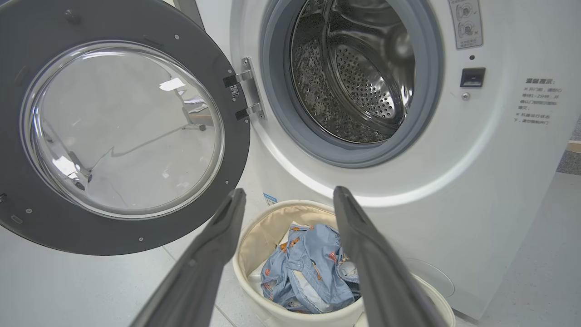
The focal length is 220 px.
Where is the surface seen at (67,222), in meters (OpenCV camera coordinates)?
(-0.356, 0.097, 0.345)

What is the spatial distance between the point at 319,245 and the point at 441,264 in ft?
0.710

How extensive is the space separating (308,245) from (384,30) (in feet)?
1.790

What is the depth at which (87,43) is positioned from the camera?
0.313 meters

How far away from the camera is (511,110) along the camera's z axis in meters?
0.222

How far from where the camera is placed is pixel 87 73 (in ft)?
1.079

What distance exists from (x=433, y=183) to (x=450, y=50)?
18.5 centimetres

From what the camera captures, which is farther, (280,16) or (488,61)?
(280,16)

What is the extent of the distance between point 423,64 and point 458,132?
0.324 ft

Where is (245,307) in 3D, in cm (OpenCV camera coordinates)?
(-10.7, 36.2, 54.9)

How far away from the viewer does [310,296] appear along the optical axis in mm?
374

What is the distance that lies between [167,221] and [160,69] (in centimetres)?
29.5

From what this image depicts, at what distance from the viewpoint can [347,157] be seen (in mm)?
437

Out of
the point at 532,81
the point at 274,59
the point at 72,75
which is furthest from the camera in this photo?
the point at 274,59

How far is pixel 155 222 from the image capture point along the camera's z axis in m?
0.445

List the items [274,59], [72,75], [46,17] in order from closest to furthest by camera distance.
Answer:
[46,17] < [72,75] < [274,59]

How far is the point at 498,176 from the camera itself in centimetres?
26.0

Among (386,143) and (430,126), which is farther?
(386,143)

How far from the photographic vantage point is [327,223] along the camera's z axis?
0.509 meters

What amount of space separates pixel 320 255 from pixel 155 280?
1.849ft

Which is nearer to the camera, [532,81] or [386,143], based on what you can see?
[532,81]

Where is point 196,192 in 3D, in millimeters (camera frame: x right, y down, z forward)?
(-199, 66, 484)

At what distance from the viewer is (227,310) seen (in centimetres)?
55.0
